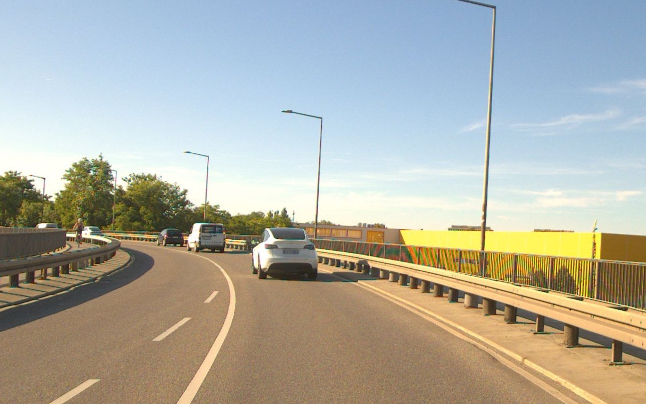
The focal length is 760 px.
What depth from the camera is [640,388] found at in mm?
6926

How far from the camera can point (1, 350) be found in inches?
389

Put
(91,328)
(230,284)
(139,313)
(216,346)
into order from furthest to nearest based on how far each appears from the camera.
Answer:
(230,284) → (139,313) → (91,328) → (216,346)

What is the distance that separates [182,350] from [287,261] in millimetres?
14050

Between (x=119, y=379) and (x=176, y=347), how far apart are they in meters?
1.96

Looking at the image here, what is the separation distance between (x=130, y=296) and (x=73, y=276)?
5.72 meters

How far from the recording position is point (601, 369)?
25.7 ft

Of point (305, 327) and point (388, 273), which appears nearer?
point (305, 327)

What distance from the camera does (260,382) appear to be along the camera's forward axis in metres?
7.76

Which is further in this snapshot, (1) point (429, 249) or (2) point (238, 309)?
(1) point (429, 249)

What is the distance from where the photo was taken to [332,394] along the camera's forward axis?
7.10 meters

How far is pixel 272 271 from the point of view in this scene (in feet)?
78.9

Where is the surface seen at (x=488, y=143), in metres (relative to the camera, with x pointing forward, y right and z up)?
(24.12, 5.26, 1.78)

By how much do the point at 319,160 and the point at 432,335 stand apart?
38466mm

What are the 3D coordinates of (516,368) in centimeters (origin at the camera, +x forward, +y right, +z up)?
(839, 217, -178)

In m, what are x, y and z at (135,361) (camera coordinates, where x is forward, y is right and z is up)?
(8.84, -2.15, -1.75)

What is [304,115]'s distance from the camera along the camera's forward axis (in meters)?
49.2

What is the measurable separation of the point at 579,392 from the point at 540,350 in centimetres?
216

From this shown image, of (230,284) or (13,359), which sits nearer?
(13,359)

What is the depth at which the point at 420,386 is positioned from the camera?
7467 millimetres

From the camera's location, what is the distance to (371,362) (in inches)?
350

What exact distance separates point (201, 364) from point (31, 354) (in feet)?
7.69

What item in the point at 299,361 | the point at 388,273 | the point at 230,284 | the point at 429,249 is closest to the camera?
the point at 299,361
